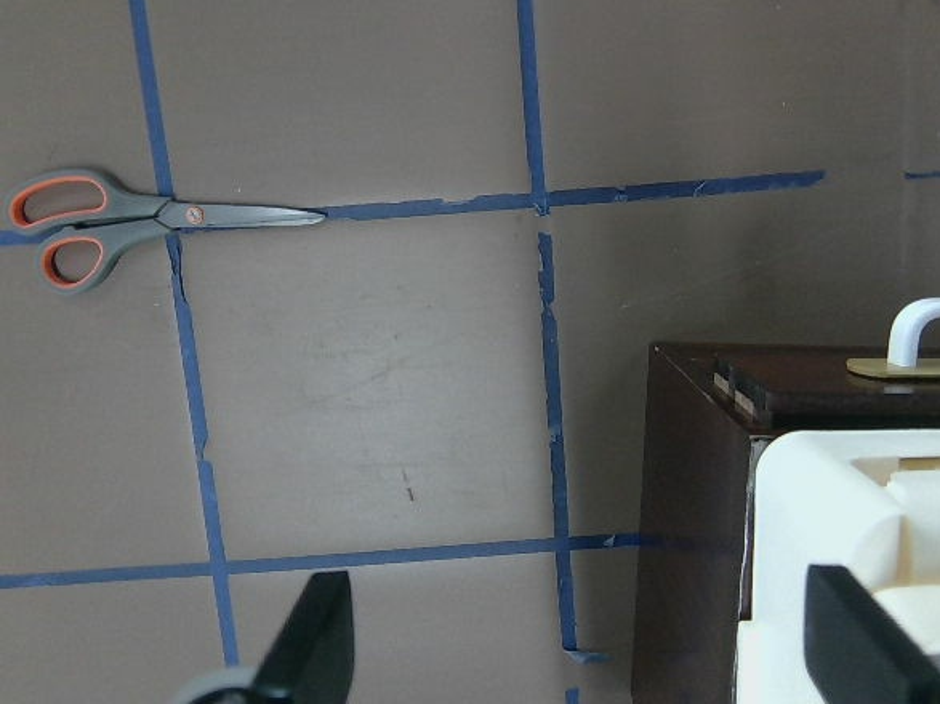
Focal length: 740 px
**If I put my fingers on the left side of the white handle at (x=919, y=312), from the camera's view, are they between the white handle at (x=919, y=312) and the scissors at (x=116, y=216)?**
yes

**Suppose this picture is shown in an ordinary, unmirrored preview. Does the white handle at (x=919, y=312) appear on the right or left side of the scissors at (x=116, y=216)?**
right

